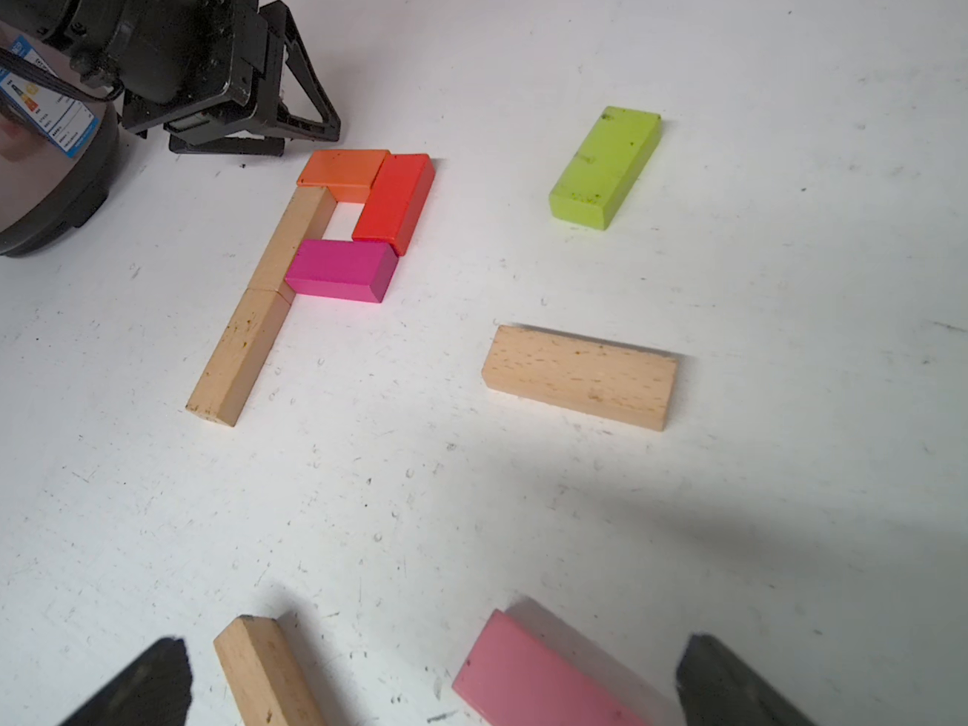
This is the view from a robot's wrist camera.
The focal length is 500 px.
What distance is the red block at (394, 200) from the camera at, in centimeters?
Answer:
28.6 centimeters.
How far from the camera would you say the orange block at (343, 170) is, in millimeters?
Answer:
315 millimeters.
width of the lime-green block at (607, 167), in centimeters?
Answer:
3.2 centimeters.
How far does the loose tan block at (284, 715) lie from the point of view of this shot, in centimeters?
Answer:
17.5 centimeters.
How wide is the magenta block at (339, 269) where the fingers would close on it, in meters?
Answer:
0.031 meters.
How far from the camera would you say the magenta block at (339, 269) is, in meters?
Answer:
0.277 meters.
